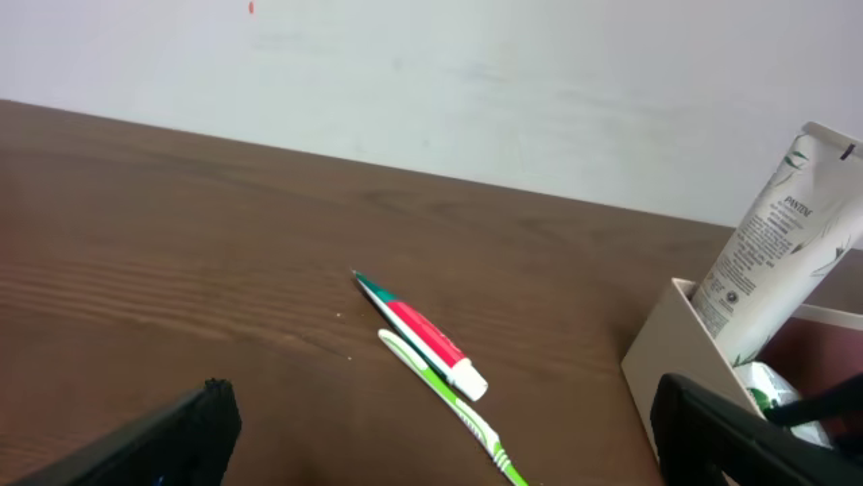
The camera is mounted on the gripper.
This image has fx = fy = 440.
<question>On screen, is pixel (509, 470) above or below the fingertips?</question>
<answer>Pixel (509, 470) appears below the fingertips in the photo.</answer>
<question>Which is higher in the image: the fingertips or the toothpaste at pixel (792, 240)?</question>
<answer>In the image, the toothpaste at pixel (792, 240) appears higher than the fingertips.</answer>
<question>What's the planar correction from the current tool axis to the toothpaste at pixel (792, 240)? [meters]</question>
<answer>Move the gripper 0.206 meters right and 0.036 meters down.</answer>
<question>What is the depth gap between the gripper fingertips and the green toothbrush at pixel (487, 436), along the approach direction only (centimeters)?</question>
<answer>It's 12.2 centimeters.</answer>
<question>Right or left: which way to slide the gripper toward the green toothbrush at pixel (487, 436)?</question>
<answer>Right, I think.</answer>
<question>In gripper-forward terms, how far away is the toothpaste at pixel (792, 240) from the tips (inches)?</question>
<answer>6.1 inches ahead.</answer>
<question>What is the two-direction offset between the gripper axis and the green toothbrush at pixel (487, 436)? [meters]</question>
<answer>It's 0.033 meters right and 0.157 meters down.</answer>
